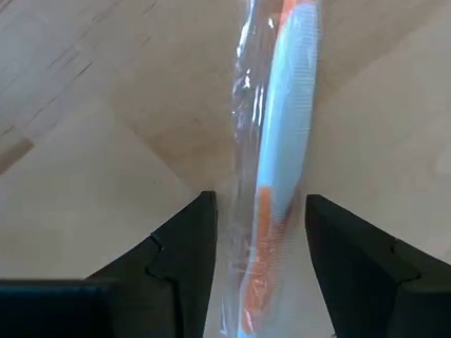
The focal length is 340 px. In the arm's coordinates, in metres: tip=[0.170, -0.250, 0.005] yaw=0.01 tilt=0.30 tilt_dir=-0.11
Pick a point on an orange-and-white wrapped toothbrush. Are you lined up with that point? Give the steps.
Orange-and-white wrapped toothbrush: pixel (284, 138)
Going straight down, the gripper lands at: (259, 210)
Offset right in the picture: about 0.006 m
Offset up in the picture: about 0.024 m
Picture right, in the arm's axes = (cos(yaw), sin(yaw)) = (cos(0.01), sin(0.01)) = (1.000, 0.010)
Picture up, in the arm's axes = (-sin(yaw), cos(yaw)) = (-0.010, 1.000)
Move = offset right * picture right + offset up * picture up = 0.006 * (1.000, 0.010) + 0.024 * (-0.010, 1.000) = (0.006, 0.024) m
New position = tip + move = (0.170, -0.250) + (0.006, 0.024) = (0.176, -0.226) m
Length of the move = sqrt(0.006^2 + 0.024^2) = 0.025 m
Lined up (within 0.02 m)? 0.025 >= 0.02, so no
